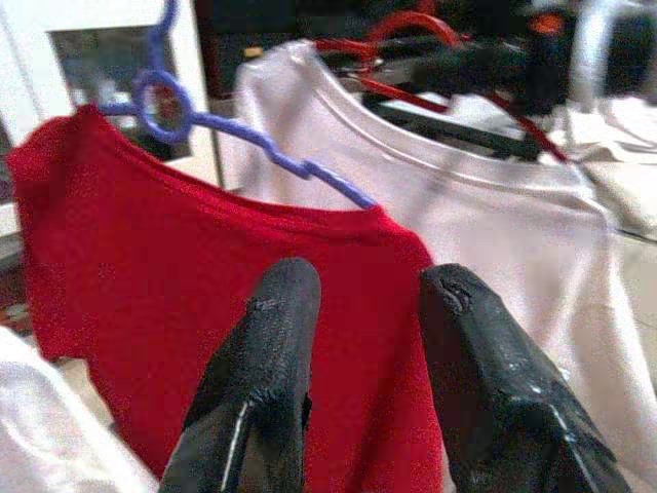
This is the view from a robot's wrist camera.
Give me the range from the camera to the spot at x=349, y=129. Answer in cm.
About 37.1 cm.
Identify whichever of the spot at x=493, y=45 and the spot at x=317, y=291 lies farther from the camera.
The spot at x=493, y=45.
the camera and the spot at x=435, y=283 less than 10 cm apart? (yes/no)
Yes.
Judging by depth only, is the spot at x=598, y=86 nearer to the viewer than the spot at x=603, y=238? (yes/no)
Yes.
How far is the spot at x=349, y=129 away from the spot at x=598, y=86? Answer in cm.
About 19.1 cm.
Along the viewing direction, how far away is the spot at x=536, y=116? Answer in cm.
About 26.9 cm.
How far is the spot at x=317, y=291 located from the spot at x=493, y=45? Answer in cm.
About 22.9 cm.
